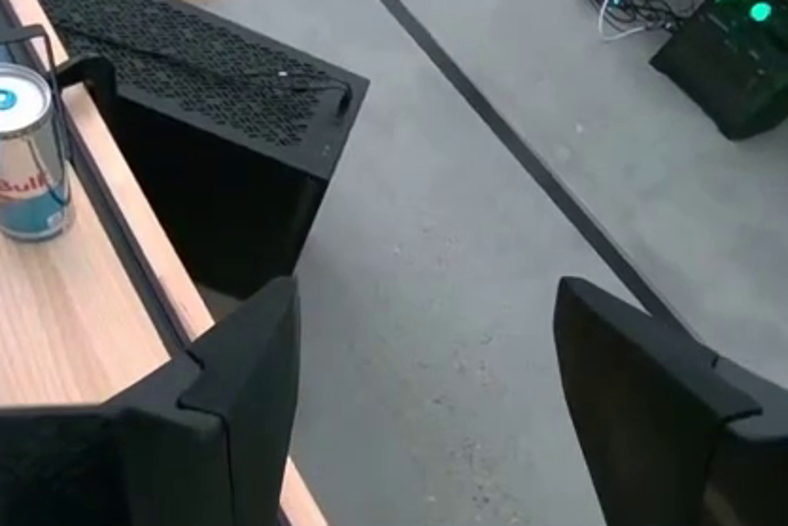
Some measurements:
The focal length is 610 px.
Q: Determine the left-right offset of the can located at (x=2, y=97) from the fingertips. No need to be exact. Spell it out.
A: Twenty-three centimetres left
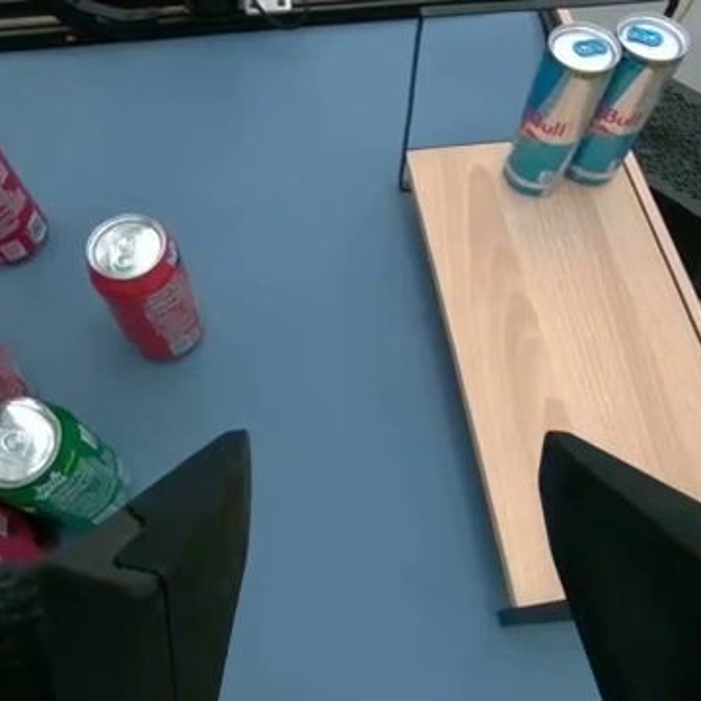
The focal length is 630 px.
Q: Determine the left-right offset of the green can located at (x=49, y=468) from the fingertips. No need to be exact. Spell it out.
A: Eighteen centimetres left
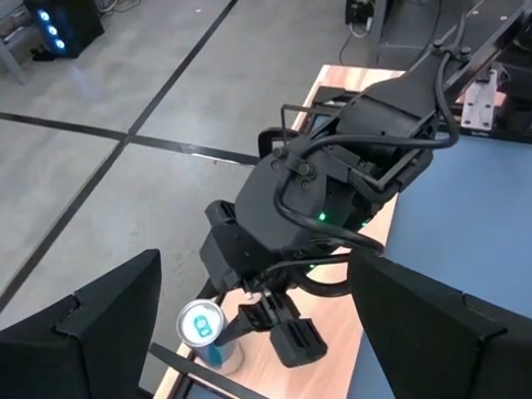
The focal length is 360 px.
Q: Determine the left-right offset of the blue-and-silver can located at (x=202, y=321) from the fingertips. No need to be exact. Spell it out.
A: Three centimetres left
